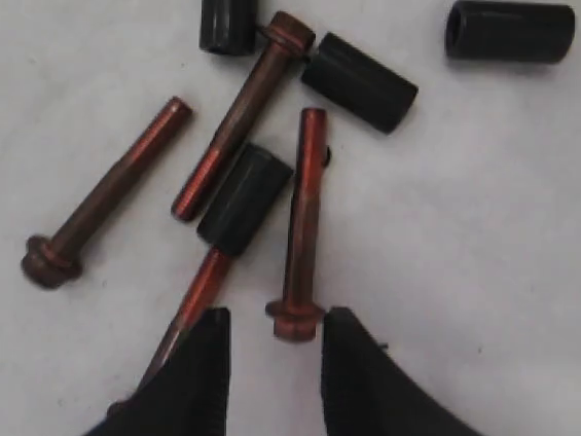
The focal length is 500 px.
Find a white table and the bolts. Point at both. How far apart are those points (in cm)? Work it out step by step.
White table: at (477, 271), depth ≈ 17.5 cm
Bolts: at (303, 211), depth ≈ 16.5 cm
Offset in the image plane ≈ 6.4 cm
Depth offset = 17.5 - 16.5 = 1.0 cm
Distance = √(offset in the image plane² + depth offset²) = √(6.4² + 1.0²) = 6.5 cm
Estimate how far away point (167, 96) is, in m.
0.171
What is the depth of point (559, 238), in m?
0.173
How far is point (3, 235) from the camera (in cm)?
17.6
